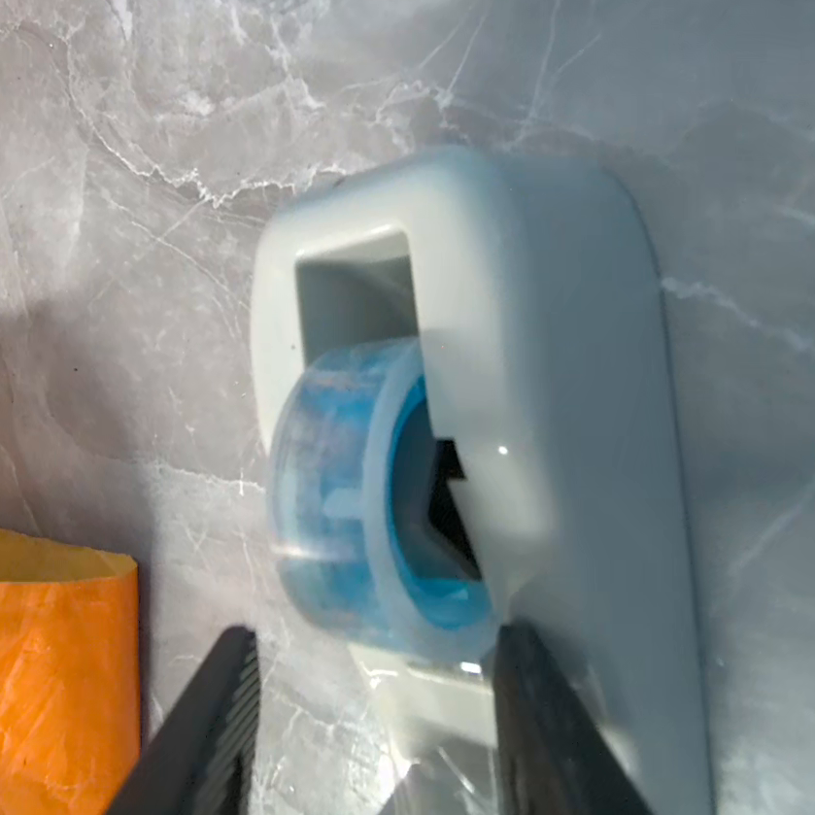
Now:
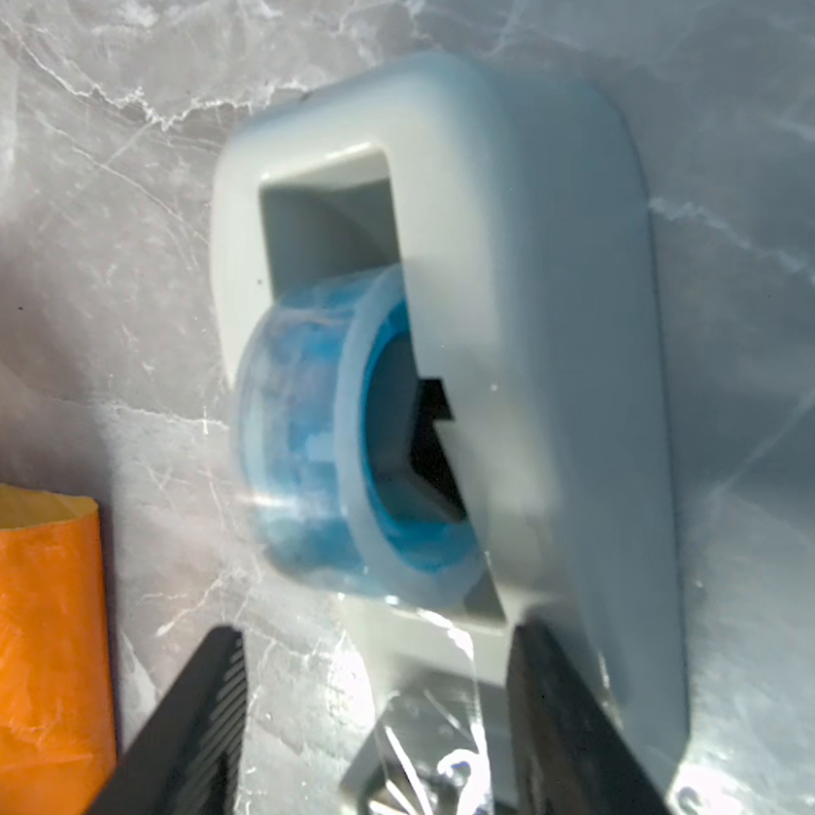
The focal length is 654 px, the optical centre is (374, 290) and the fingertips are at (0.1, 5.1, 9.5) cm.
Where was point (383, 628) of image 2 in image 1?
[404, 689]
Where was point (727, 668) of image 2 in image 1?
[752, 754]
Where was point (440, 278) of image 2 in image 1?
[454, 347]
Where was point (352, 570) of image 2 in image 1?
[373, 621]
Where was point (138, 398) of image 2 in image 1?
[179, 458]
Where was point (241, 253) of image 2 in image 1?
[277, 320]
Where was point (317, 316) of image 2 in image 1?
[350, 379]
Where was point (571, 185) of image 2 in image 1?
[579, 264]
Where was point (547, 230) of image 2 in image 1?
[554, 305]
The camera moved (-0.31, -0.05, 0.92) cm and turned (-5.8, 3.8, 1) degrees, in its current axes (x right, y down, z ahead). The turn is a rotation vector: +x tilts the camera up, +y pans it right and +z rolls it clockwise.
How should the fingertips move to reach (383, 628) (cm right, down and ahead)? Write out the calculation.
In image 1: (404, 689)
Lens distortion: small, but non-square pixels can throw off triangulation
Estimated depth: about 11.1 cm
Right of the camera: about 0.1 cm
Down from the camera: about 5.4 cm
Offset = (right, down, depth) - fingertips = (0.1, 5.4, 11.1) - (0.1, 5.1, 9.5) = (0.0, 0.3, 1.6) cm
Between the fingers? maybe
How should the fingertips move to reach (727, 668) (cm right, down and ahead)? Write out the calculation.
In image 1: (752, 754)
Lens distortion: small
Corrected for the turn = (752, 754) rotated by (5.8, -3.8, -1) degrees = (682, 642)
Parallax in x = 682 - 727 = -45 px
Pixels from centre = 682 - 374 = 308 px
Depth = (focal length * move right - pixels from centre * move ahead) / parallax = (654 * (-0.31) - 308 * 0.92) / (-45) = (-202.74 - 283.36) / (-45) = -486.1 / (-45) = 10.8 cm
Right of the camera: about 5.8 cm
Down from the camera: about 5.8 cm
Offset = (right, down, depth) - fingertips = (5.8, 5.8, 10.8) - (0.1, 5.1, 9.5) = (5.7, 0.7, 1.3) cm
Between the fingers? no
